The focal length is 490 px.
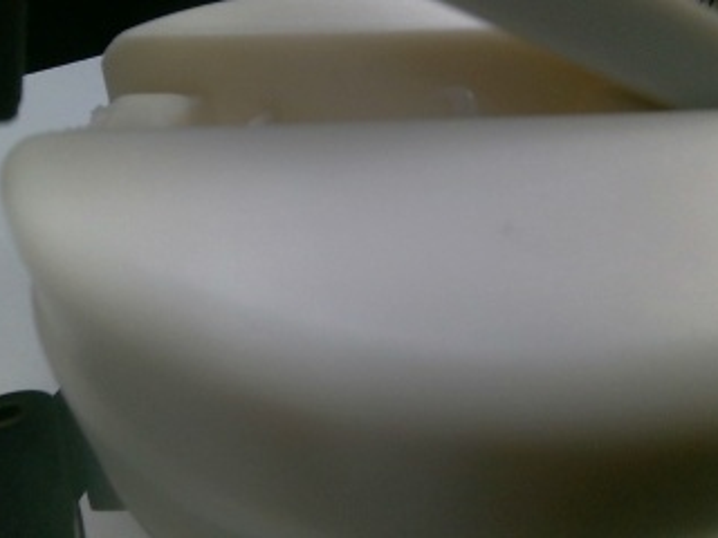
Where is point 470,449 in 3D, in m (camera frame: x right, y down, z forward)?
(0.013, 0.021, 0.056)

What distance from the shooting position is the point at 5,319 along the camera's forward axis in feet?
0.56

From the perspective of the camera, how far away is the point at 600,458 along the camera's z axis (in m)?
0.06

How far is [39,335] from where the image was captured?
0.545 feet

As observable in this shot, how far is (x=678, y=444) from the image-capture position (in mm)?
60

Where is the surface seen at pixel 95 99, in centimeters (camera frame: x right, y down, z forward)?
(-18.0, -11.6, 32.6)

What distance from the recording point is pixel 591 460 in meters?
0.06

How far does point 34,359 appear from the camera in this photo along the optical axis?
15.9 cm

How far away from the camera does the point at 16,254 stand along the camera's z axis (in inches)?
7.80

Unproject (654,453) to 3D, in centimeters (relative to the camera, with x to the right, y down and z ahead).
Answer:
(3.5, 2.2, 5.9)

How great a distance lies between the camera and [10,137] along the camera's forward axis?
277 millimetres

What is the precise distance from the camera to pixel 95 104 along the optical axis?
12.55 inches
